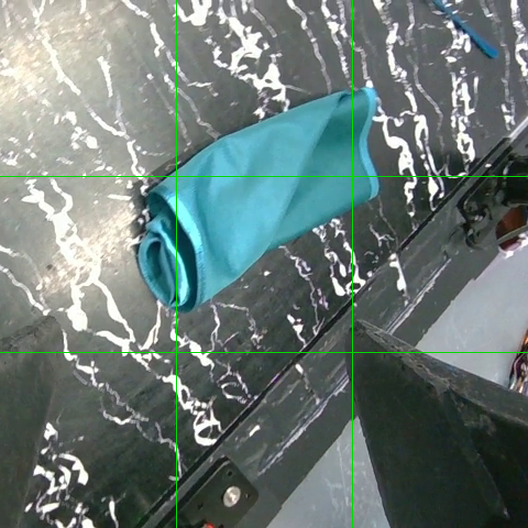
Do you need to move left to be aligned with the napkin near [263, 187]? No
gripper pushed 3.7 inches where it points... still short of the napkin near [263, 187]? Yes
